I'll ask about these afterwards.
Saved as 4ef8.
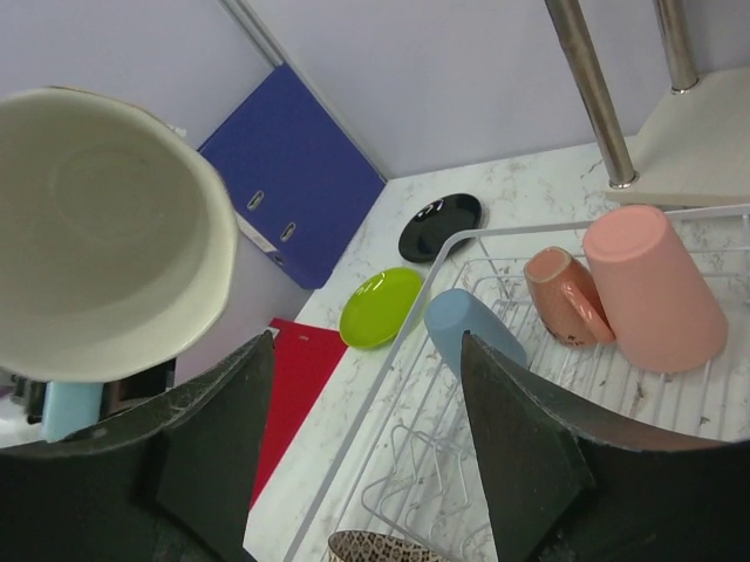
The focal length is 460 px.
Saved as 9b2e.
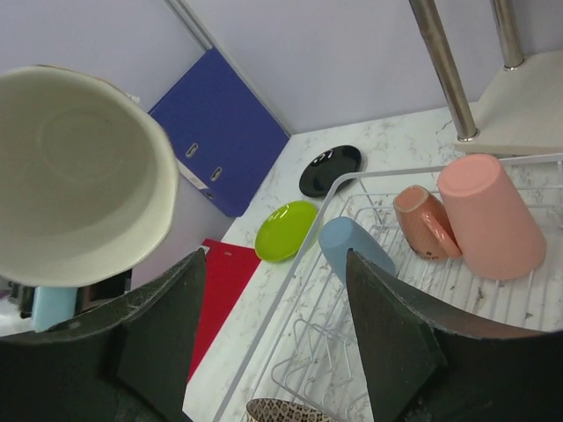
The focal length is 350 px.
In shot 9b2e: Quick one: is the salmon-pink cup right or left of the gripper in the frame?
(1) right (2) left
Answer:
(1) right
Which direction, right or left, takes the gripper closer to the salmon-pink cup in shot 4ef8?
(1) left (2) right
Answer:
(2) right
